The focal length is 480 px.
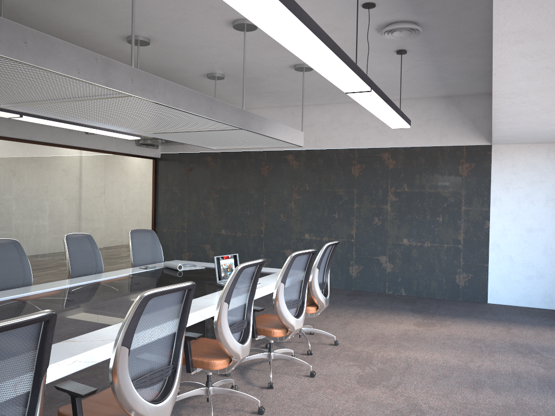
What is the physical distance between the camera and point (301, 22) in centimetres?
236

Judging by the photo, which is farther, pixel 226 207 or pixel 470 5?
pixel 226 207

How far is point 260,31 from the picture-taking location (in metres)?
5.02

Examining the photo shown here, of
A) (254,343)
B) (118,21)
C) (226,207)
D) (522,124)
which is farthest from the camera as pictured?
(226,207)

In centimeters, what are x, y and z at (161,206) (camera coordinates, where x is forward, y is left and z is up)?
(1031, 248, 4)

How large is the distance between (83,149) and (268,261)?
3934mm

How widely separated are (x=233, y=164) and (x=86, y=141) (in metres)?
2.75

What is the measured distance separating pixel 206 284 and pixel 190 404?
126cm

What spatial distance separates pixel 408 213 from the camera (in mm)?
8209

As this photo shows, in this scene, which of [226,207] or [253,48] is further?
[226,207]

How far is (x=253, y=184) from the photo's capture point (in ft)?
30.9

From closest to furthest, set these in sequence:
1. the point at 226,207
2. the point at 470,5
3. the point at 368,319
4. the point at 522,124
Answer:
the point at 470,5 < the point at 522,124 < the point at 368,319 < the point at 226,207

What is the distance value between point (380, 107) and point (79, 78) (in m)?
2.59

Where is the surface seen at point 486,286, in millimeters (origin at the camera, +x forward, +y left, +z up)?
(7724, -3358, -1259)

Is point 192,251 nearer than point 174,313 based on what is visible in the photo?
No

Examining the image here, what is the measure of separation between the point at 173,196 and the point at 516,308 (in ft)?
22.1

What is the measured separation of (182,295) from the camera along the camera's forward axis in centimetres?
260

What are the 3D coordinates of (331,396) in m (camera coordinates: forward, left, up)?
(3.91, -0.44, -1.54)

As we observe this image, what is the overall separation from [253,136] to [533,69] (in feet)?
9.75

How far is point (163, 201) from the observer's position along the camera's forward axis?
10291mm

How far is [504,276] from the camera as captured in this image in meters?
7.61

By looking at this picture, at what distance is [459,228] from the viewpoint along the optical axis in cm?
788

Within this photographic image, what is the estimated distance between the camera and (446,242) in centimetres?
796
